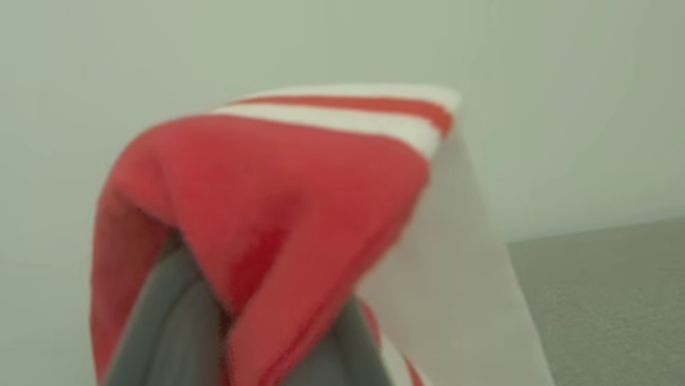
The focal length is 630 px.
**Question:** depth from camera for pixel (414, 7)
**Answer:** The depth of pixel (414, 7) is 612 millimeters.

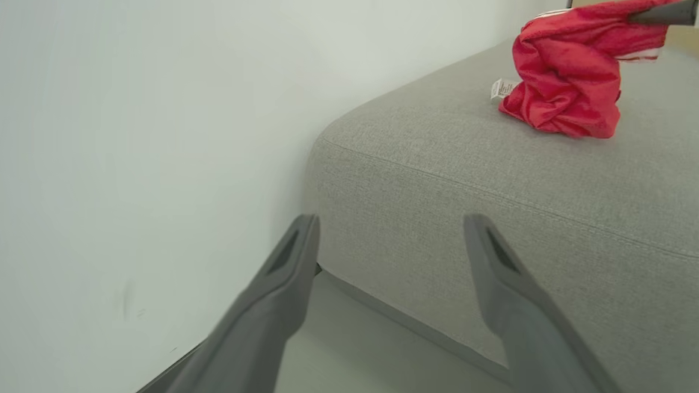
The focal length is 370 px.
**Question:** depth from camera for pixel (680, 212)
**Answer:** The depth of pixel (680, 212) is 301 millimeters.

